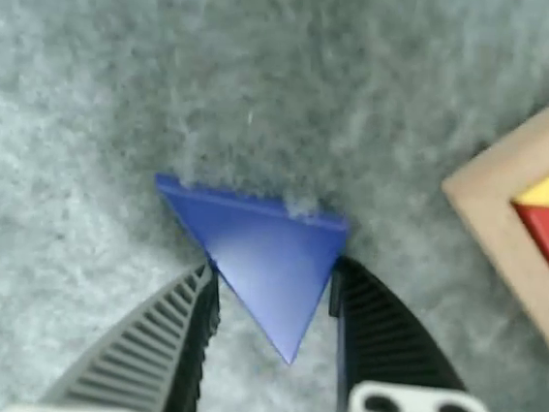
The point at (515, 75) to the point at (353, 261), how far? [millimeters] 62
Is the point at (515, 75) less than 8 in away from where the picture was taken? Yes.
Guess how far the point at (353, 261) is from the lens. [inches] 4.8
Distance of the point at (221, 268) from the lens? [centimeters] 12.2
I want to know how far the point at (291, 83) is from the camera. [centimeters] 11.5
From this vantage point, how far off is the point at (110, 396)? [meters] 0.077
